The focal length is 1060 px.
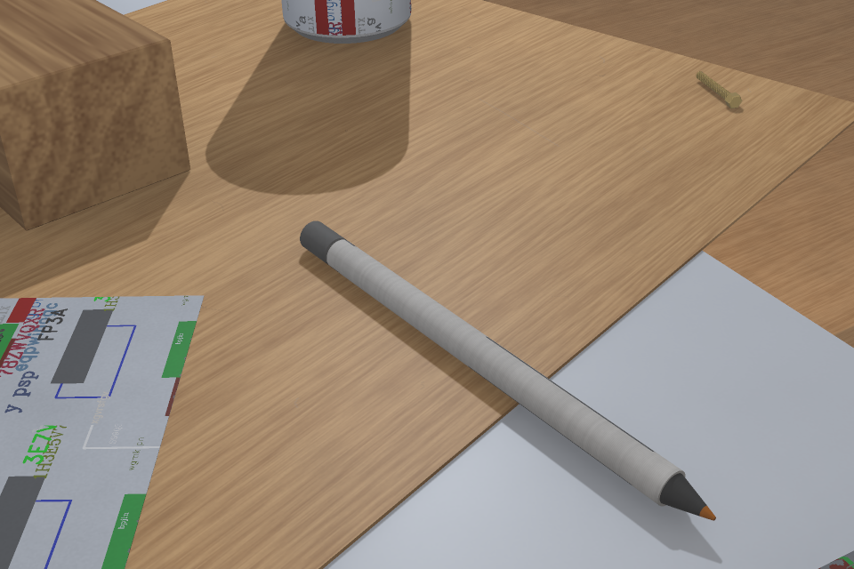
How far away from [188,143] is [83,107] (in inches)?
2.11

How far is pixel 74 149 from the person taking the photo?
0.305 metres

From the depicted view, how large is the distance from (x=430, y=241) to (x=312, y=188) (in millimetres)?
48

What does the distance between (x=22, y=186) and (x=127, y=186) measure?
33 mm

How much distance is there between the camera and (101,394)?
0.806 ft

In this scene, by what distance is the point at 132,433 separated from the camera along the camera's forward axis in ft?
0.769

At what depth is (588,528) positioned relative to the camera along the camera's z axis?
211mm

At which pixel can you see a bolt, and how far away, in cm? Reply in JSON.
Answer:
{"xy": [729, 97], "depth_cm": 36.7}

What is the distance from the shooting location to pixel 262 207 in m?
0.316

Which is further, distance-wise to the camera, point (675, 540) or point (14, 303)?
point (14, 303)

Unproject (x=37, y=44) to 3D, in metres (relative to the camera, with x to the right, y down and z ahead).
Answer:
(-0.114, -0.070, 0.308)

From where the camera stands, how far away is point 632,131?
0.355m

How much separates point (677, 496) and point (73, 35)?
0.220 m

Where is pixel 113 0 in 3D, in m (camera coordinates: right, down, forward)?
(-0.140, -0.127, 0.471)

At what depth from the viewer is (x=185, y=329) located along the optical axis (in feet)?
0.873

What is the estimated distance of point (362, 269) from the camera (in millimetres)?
274

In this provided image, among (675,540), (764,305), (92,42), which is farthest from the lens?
(92,42)
